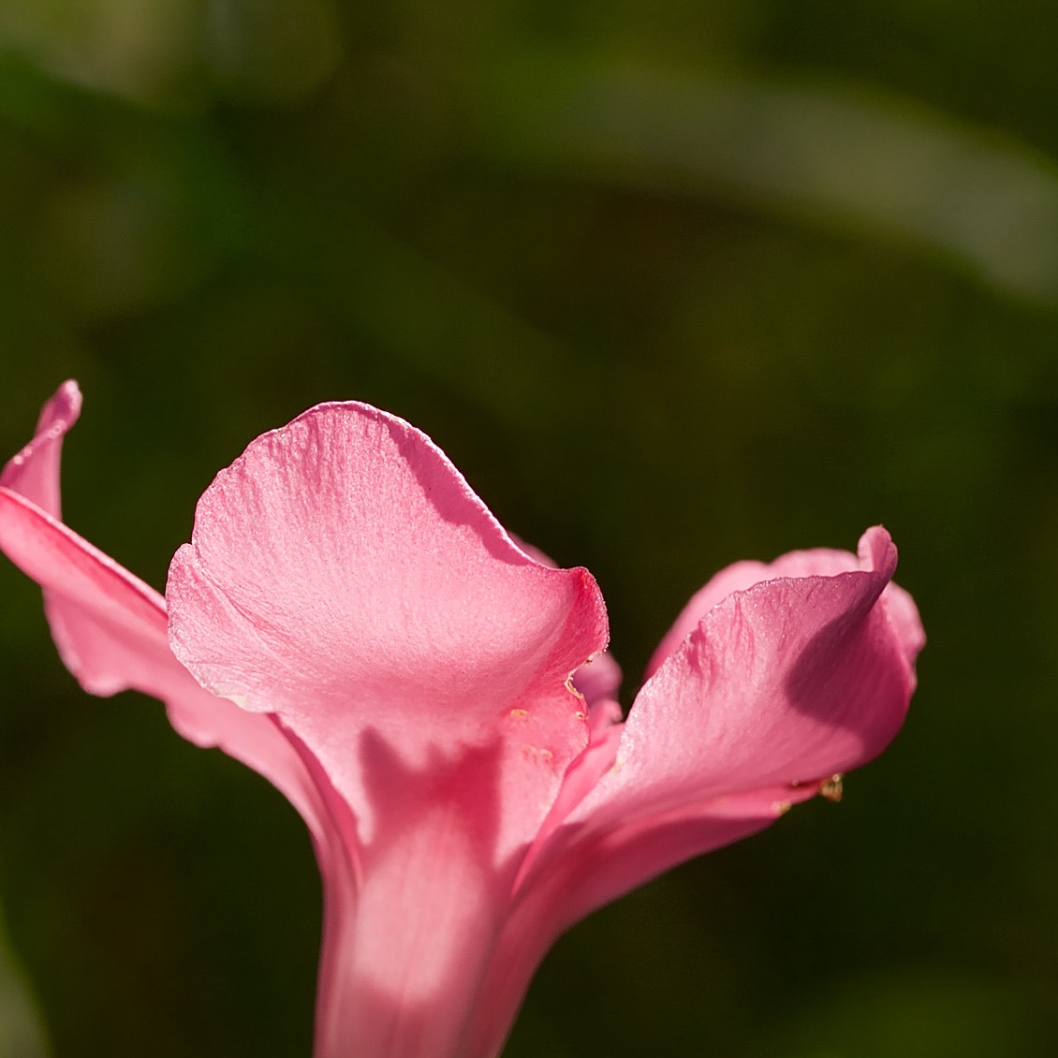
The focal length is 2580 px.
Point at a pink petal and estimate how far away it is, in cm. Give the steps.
Position in the image: (123, 617)
Opposite edges: (4, 472), (326, 844)
Apparent size = √((326 − 4)² + (844 − 472)²) = 492 px
Physical size ≈ 2.2 cm
Depth = focal length × physical size ÷ apparent size = 2580 × 2.2 ÷ 492 = 11.5 cm
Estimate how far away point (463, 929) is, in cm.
11.3
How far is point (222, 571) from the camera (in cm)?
10.3
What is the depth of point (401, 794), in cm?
11.2
